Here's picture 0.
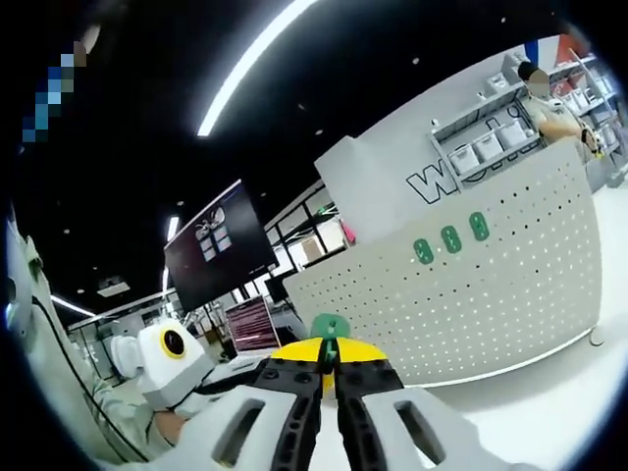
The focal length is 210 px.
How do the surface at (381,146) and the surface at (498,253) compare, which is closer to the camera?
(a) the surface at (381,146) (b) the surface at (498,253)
b

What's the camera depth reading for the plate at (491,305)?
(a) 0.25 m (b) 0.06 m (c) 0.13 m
a

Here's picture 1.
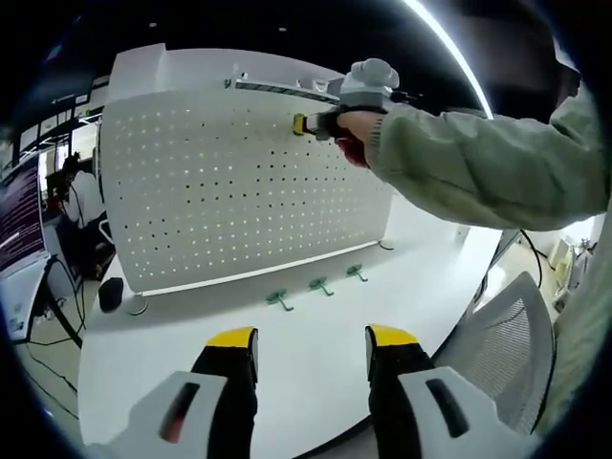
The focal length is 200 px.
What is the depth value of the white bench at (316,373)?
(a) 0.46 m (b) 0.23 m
b

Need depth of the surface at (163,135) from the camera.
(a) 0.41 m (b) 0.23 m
b

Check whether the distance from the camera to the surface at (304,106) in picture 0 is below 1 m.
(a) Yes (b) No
b

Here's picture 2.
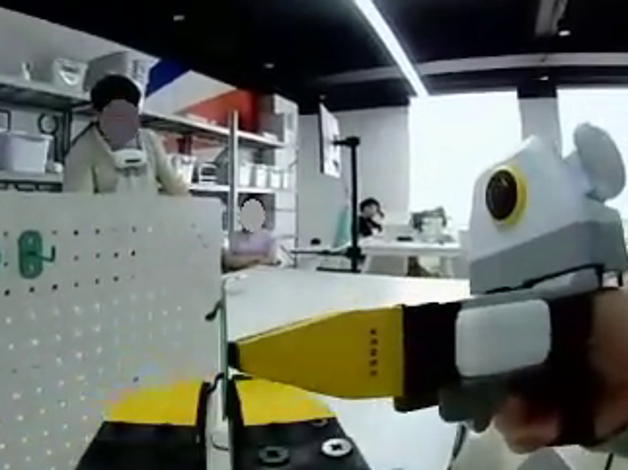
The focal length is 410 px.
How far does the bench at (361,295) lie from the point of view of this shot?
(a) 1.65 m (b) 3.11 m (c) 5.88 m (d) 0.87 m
a

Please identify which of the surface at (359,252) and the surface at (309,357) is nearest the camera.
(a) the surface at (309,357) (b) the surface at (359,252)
a

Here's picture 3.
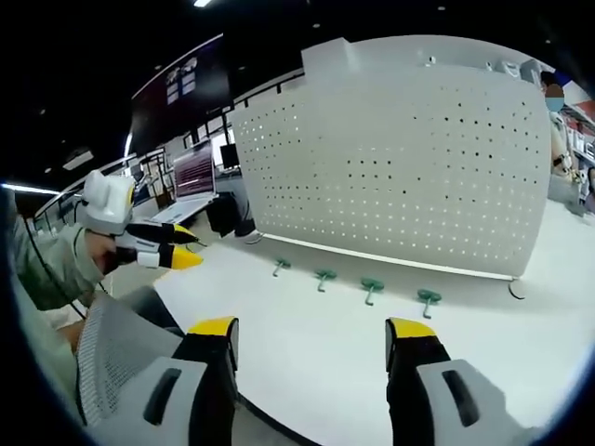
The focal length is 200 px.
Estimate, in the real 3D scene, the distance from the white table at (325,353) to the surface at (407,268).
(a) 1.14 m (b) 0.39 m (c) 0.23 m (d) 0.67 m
c

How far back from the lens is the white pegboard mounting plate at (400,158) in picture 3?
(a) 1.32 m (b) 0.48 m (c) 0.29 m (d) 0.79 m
c

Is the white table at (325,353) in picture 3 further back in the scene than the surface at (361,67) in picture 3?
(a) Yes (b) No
b

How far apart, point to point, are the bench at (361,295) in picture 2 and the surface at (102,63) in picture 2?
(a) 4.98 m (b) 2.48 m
b

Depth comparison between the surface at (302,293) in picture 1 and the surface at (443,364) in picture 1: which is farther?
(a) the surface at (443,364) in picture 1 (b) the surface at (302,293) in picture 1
b

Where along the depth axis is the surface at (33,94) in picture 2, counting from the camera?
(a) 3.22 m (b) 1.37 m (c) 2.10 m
c

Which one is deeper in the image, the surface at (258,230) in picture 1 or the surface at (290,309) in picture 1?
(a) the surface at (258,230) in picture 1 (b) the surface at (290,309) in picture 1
a

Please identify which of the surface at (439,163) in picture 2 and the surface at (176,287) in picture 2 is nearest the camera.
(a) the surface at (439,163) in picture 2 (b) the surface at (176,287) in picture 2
b

